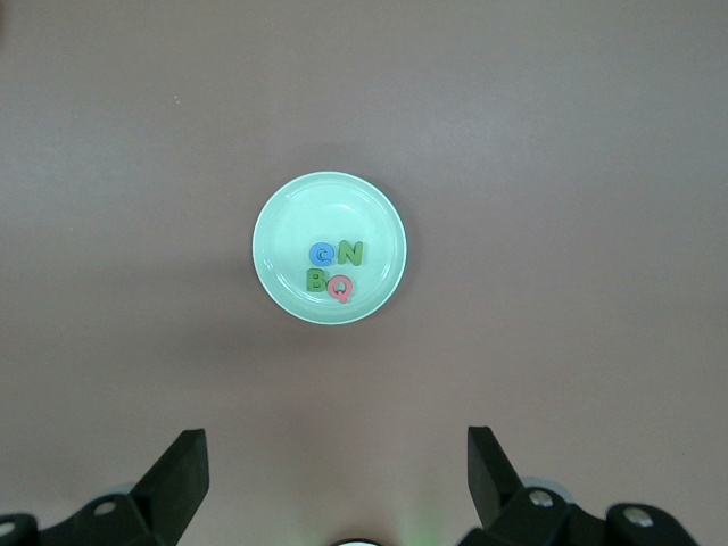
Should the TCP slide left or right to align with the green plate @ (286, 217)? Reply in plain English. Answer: Relative to the gripper, the green plate @ (286, 217) is on the left.
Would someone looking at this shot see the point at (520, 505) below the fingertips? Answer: Yes.
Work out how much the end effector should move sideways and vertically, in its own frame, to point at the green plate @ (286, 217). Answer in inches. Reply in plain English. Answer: The in-plane displacement from the gripper axis to the green plate @ (286, 217) amounts to 3.6 inches left and 3.4 inches up.
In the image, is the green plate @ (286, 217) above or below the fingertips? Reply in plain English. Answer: In the image, the green plate @ (286, 217) is above the fingertips.
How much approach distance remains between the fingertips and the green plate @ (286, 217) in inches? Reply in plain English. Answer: To be level with the green plate @ (286, 217), the gripper must still advance 17.0 inches.
